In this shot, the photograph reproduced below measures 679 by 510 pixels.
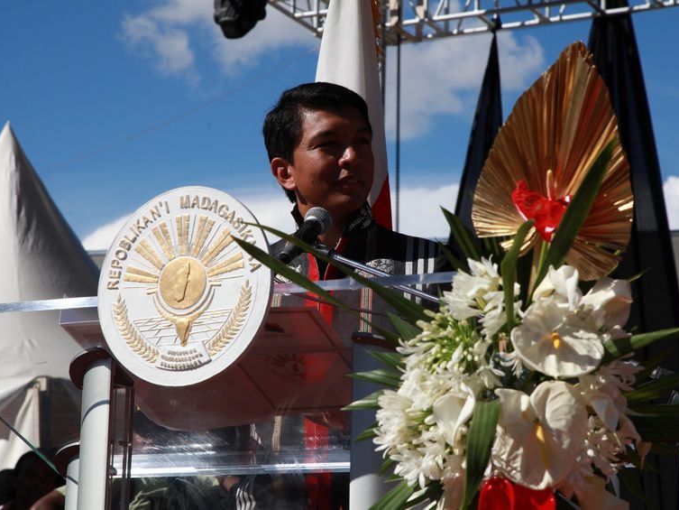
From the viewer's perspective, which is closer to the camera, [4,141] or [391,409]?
[391,409]

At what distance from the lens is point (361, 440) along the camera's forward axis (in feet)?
4.87

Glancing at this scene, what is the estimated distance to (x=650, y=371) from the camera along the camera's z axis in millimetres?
1288

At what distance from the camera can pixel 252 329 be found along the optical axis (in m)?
1.61

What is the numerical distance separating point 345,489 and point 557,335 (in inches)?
23.9

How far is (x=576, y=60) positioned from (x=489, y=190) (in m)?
0.19

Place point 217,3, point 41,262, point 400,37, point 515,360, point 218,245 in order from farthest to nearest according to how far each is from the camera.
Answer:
point 400,37
point 41,262
point 217,3
point 218,245
point 515,360

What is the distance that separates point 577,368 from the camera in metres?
1.14

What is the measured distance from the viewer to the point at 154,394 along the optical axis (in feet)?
5.76

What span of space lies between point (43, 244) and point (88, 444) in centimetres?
442

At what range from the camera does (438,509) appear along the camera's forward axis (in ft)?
4.11

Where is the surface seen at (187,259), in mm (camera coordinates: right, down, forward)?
(-247, 7, 1693)

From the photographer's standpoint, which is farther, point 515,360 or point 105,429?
point 105,429

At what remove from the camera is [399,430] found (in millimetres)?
1217

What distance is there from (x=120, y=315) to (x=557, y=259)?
31.7 inches

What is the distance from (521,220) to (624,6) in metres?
5.70

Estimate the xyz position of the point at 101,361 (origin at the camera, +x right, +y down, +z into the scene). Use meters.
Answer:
(-0.40, 0.18, 1.77)

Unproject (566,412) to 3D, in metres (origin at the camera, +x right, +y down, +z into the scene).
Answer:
(0.25, 0.17, 1.14)

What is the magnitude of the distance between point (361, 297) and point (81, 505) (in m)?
0.58

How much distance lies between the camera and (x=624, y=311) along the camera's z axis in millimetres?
1215

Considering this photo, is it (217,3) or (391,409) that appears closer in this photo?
(391,409)

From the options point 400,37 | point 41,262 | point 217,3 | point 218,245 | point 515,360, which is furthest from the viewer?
point 400,37

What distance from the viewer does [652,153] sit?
20.5ft
